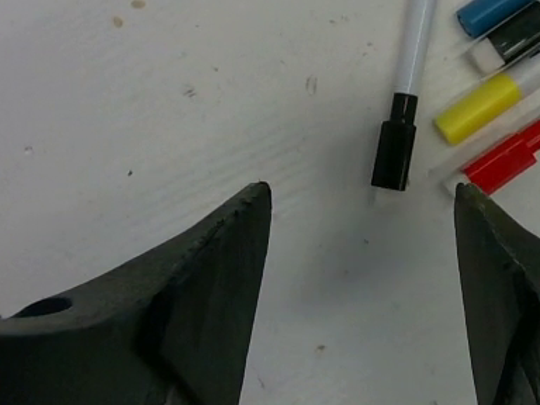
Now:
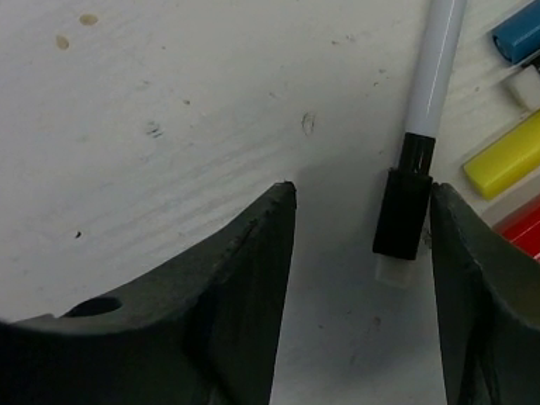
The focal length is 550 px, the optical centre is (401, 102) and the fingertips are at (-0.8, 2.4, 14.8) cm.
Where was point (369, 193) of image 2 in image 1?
[365, 140]
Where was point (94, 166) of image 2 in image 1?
[142, 119]
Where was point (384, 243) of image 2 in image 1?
[380, 178]
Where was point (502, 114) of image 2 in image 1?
[466, 77]
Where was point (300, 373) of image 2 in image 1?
[300, 286]
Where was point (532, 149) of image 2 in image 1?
[487, 104]
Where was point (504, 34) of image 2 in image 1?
[466, 14]
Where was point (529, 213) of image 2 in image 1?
[483, 154]
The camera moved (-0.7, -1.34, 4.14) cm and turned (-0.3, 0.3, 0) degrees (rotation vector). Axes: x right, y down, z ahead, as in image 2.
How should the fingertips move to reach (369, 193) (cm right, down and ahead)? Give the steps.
In image 1: (365, 140)
Lens distortion: small
Corrected for the turn = (365, 140) rotated by (0.3, -0.3, 0) degrees = (362, 137)
Disparity in y = 137 - 193 = -56 px
Pixels from centre = 137 - 102 = 35 px
Depth = (focal length × move down - pixels from centre × move ahead) / disparity = (550 × (-1.34) - 35 × 4.14) / (-56) = (-737 - 144.9) / (-56) = -881.9 / (-56) = 15.7 cm
Right of the camera = (x - centre x) × depth / focal length = (369 - 401) × 15.7 / 550 = -0.9 cm
Down from the camera = (y - centre y) × depth / focal length = (193 - 102) × 15.7 / 550 = 2.6 cm
Offset = (right, down, depth) - fingertips = (-0.9, 2.6, 15.7) - (-0.8, 2.4, 14.8) = (-0.1, 0.2, 0.9) cm
Would closing now pinch that exact spot? maybe
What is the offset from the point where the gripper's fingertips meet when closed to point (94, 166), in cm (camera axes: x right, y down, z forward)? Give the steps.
In image 1: (142, 119)
Lens distortion: small
Corrected for the turn = (142, 119) rotated by (0.3, -0.3, 0) degrees = (139, 116)
Disparity in y = 116 - 166 = -50 px
Pixels from centre = 116 - 102 = 14 px
Depth = (focal length × move down - pixels from centre × move ahead) / disparity = (550 × (-1.34) - 14 × 4.14) / (-50) = (-737 - 57.96) / (-50) = -794.96 / (-50) = 15.9 cm
Right of the camera = (x - centre x) × depth / focal length = (94 - 401) × 15.9 / 550 = -8.9 cm
Down from the camera = (y - centre y) × depth / focal length = (166 - 102) × 15.9 / 550 = 1.9 cm
Offset = (right, down, depth) - fingertips = (-8.9, 1.9, 15.9) - (-0.8, 2.4, 14.8) = (-8.1, -0.5, 1.1) cm
Would closing now pinch that exact spot? no
